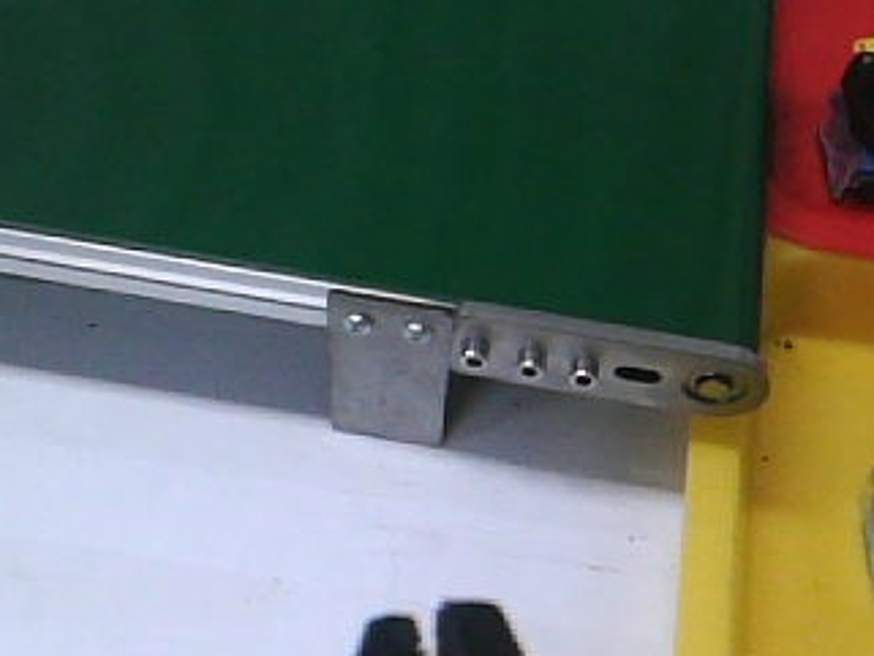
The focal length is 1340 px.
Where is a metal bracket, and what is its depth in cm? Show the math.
Pixel: (390, 347)
Opposite edges: (333, 363), (447, 373)
Size in the image = √((447 - 333)² + (373 - 363)²) = 114 px
True size ≈ 3.2 cm
Distance = focal length · true size / size in the image = 1340 · 3.2 / 114 = 37.6 cm
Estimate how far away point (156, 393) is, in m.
0.405
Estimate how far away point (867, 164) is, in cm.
43.2
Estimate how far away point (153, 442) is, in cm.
39.6
